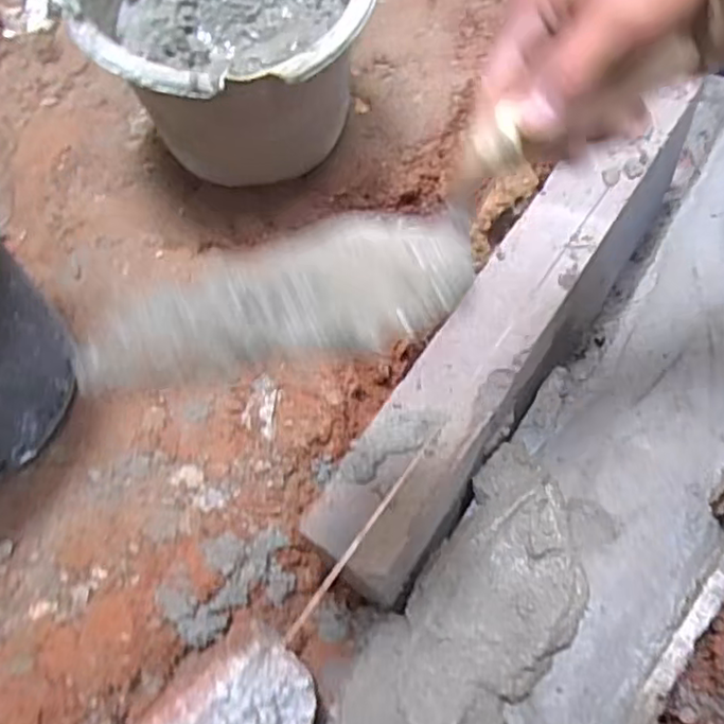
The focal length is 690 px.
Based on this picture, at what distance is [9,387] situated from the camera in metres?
0.564

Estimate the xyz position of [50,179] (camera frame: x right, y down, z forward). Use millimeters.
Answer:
(-348, -205, 781)

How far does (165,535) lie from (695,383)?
1.517 ft

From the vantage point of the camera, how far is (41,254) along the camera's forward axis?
2.453 feet

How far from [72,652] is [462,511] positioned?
1.002 feet

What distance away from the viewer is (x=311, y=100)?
60.4 cm

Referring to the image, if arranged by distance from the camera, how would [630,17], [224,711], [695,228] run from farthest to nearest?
[695,228] > [224,711] > [630,17]

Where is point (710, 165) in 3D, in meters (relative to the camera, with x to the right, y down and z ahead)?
(0.365, -0.205, 0.697)

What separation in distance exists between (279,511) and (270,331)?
13.56 inches

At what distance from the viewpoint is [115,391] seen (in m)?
0.275

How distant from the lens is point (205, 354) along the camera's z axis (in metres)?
0.259

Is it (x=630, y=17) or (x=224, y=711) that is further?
(x=224, y=711)

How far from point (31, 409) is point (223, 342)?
1.338 ft

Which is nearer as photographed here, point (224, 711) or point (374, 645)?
point (224, 711)

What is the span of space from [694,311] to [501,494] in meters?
0.256

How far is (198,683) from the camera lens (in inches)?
19.43

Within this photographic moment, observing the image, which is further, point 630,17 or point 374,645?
point 374,645

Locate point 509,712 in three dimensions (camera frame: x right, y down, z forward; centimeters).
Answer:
(10.4, 24.5, 50.2)

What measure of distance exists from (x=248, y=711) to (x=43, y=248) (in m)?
0.514

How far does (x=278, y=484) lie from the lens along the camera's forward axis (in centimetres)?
58.0

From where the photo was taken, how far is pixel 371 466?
0.522 m

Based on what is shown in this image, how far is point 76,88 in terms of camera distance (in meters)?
0.852

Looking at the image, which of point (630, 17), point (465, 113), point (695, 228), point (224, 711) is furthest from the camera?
point (465, 113)
